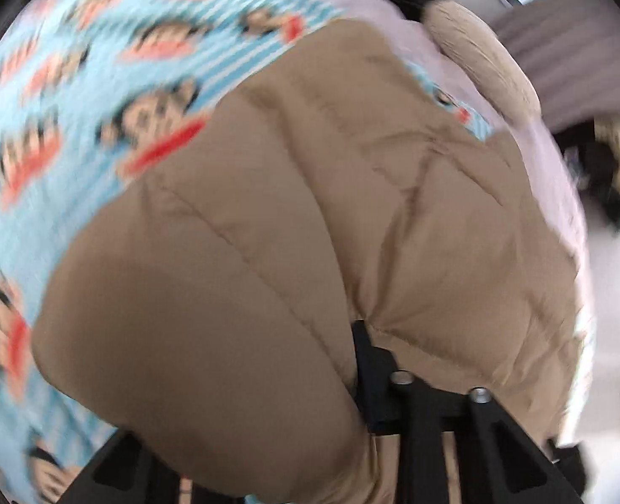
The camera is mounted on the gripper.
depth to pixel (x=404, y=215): 5.1 in
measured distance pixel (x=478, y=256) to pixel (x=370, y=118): 4.1 in
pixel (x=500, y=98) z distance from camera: 13.4 in
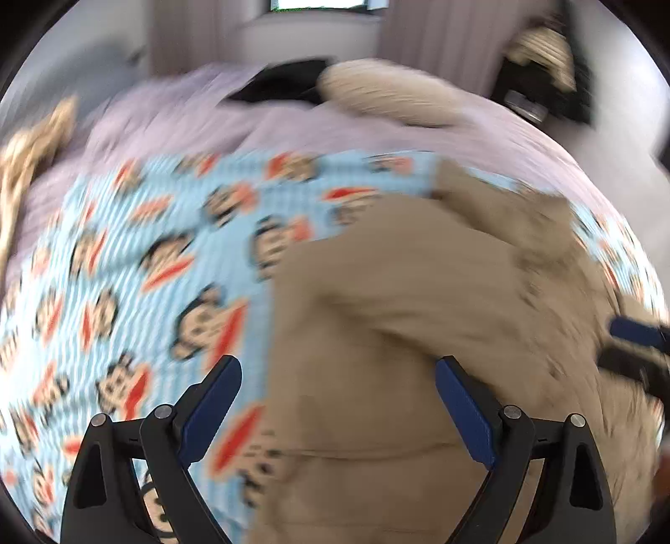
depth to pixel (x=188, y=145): 15.3 in
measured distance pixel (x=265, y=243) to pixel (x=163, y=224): 5.5 in
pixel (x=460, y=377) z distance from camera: 3.5 in
